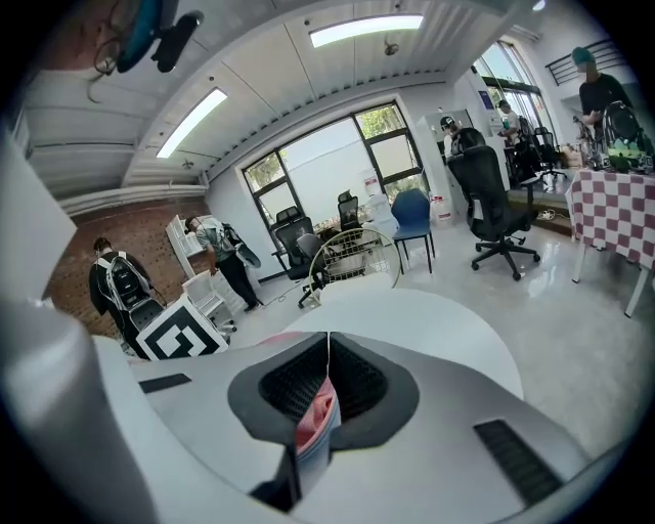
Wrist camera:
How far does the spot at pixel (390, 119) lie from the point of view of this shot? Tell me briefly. Maybe 7.4 ft.
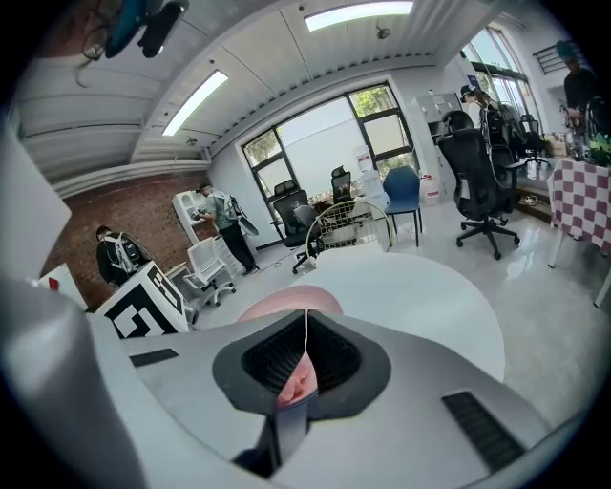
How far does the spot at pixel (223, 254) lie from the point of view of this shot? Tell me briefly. Maybe 7.8 ft.
